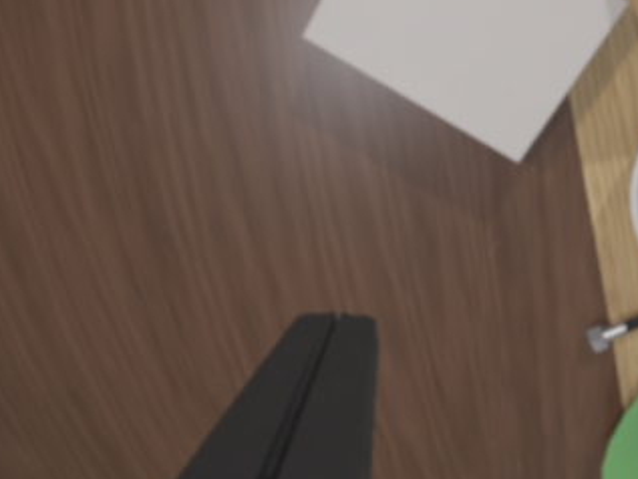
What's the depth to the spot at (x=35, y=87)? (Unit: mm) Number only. 349
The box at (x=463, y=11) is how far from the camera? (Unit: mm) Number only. 243
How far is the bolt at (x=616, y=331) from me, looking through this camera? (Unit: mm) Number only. 319
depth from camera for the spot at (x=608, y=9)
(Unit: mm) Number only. 227
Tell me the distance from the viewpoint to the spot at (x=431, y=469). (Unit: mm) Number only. 415
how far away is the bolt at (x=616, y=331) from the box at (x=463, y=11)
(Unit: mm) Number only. 184
